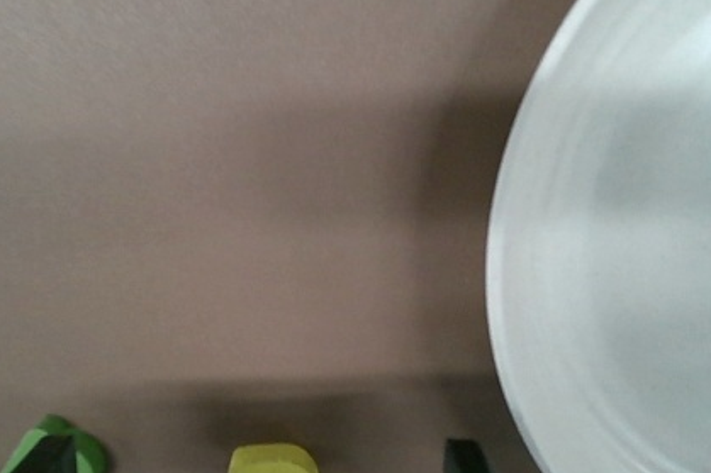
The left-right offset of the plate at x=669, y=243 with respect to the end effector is 9.9 cm right.
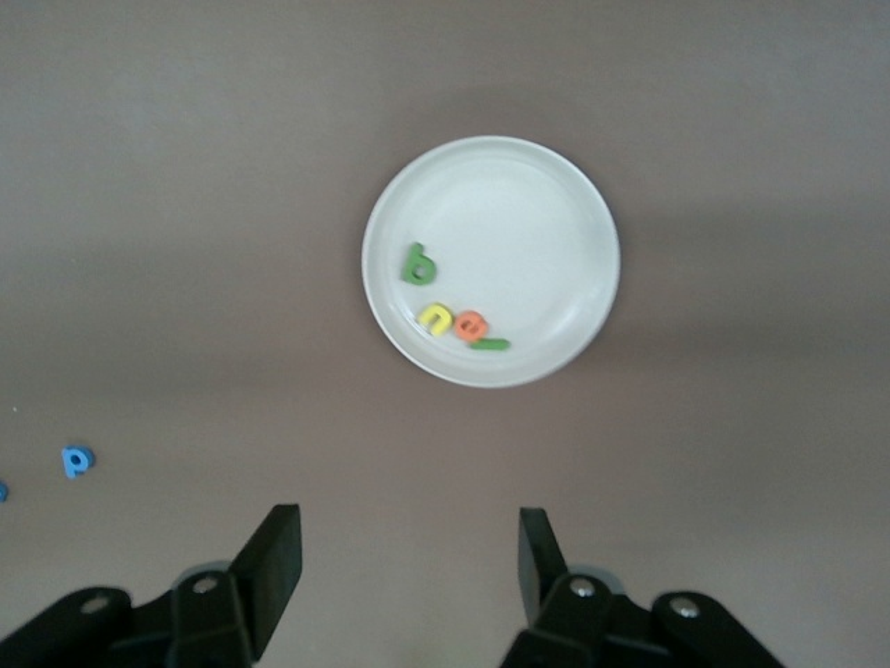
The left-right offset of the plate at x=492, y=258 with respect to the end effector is 5.0 cm right.
